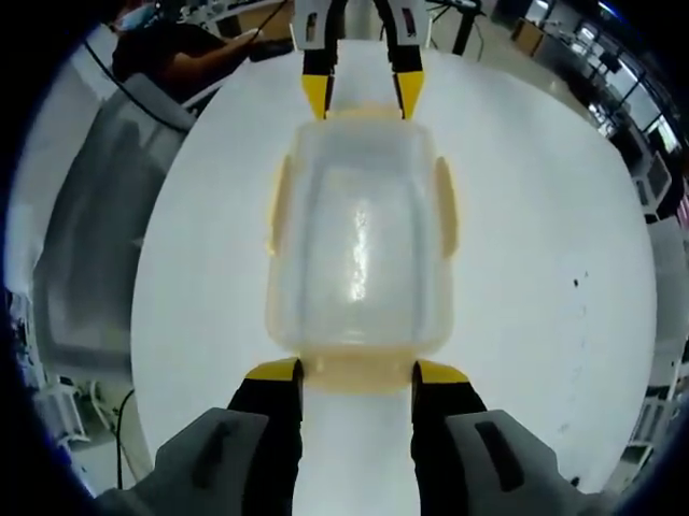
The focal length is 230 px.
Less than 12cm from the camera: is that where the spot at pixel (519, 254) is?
No.
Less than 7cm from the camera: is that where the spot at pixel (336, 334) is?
No.
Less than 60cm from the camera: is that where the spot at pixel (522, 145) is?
Yes.
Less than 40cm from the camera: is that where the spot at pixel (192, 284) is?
Yes.
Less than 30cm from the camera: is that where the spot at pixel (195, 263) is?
Yes.
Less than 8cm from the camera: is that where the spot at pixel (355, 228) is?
No.
